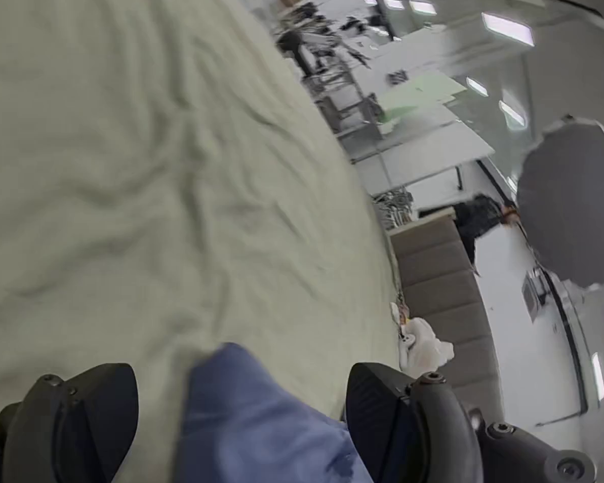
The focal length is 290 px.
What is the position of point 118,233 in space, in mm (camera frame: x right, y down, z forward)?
(-101, -4, 136)

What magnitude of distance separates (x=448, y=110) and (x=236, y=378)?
4384 millimetres

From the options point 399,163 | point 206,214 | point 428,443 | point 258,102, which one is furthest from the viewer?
point 399,163

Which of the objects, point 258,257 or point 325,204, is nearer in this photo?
point 258,257

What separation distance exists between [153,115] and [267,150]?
198 mm

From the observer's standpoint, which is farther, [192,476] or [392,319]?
[392,319]

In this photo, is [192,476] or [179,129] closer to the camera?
[192,476]

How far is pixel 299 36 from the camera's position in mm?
3300

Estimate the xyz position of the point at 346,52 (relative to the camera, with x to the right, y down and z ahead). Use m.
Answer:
(0.742, -2.633, 3.500)

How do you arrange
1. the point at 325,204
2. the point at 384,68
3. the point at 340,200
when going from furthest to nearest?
the point at 384,68 > the point at 340,200 > the point at 325,204

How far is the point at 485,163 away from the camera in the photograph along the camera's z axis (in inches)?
307.68

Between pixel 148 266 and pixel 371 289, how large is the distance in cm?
62.1

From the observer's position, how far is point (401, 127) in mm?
3766

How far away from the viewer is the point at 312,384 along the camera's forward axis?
287 mm

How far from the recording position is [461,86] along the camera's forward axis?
3316 mm

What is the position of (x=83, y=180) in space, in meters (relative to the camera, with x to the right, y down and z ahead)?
(-0.117, -0.034, 0.122)

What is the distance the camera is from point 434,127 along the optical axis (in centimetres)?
339.9

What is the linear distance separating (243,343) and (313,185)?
36.1 centimetres

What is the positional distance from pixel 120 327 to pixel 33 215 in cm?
7.2

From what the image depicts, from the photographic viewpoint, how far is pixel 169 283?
0.161 m

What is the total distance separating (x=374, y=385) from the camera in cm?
9.6

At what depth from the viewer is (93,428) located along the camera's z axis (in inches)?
2.31

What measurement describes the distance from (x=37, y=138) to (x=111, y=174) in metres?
0.051
